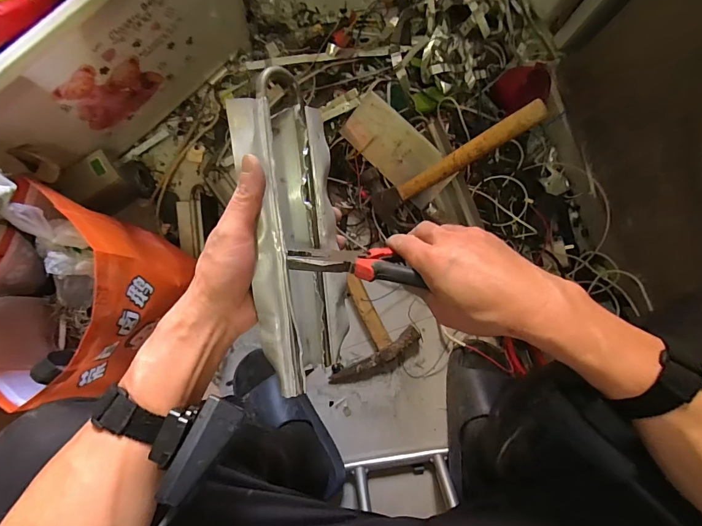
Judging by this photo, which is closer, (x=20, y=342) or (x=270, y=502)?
(x=270, y=502)

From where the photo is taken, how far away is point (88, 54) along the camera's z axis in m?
0.52

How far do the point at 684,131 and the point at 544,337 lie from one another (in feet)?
1.28

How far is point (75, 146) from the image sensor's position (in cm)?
70.8

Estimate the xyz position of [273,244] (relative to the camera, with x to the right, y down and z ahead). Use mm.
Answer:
(-65, -16, 324)

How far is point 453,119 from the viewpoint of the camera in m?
0.72

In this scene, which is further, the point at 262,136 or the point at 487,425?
the point at 487,425

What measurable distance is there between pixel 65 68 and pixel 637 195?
0.82 metres

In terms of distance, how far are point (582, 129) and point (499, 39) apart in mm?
247

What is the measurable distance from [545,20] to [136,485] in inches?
35.48

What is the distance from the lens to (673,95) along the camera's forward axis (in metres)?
0.49

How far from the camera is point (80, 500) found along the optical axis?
0.24 m

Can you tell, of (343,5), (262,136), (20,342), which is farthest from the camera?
(343,5)

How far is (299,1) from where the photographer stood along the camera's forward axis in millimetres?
825

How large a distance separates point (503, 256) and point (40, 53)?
0.58m

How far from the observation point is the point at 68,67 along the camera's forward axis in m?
0.51

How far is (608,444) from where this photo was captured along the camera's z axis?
0.895 feet

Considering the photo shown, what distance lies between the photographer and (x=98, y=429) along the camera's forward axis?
0.860 feet

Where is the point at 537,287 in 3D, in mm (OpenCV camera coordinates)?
(140, 18, 295)

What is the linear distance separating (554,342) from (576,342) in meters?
0.01

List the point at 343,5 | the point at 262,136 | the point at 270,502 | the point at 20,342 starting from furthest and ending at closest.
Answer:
the point at 343,5 > the point at 20,342 > the point at 270,502 > the point at 262,136

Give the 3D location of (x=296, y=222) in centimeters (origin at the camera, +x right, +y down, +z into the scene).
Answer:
(-5.3, -3.9, 37.3)

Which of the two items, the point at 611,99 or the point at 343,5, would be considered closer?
the point at 611,99
